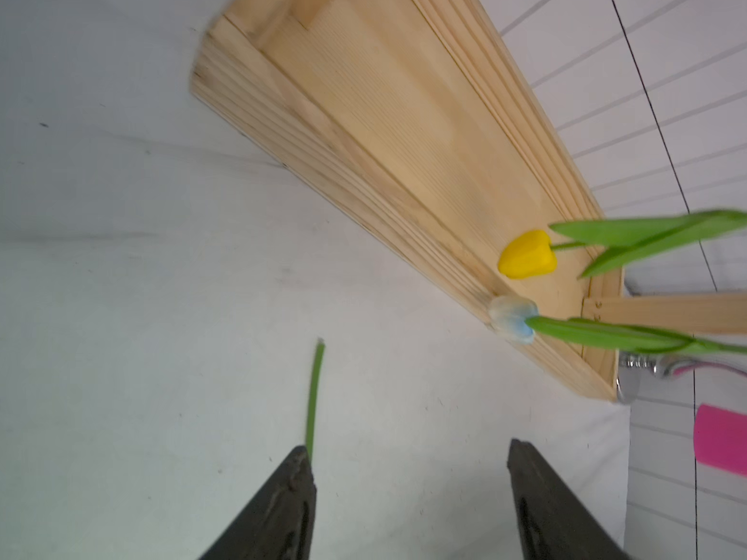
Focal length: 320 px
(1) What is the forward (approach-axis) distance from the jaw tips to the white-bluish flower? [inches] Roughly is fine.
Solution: 6 in
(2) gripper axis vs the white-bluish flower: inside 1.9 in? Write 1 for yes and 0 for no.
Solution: 0
